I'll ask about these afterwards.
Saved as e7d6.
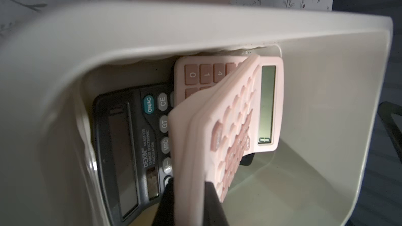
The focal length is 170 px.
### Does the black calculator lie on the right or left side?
Left

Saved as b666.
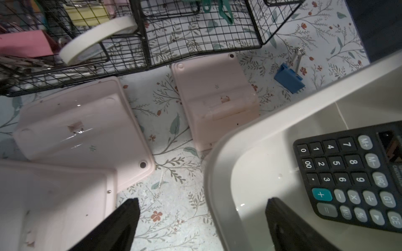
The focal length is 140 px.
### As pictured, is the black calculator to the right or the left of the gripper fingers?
Right

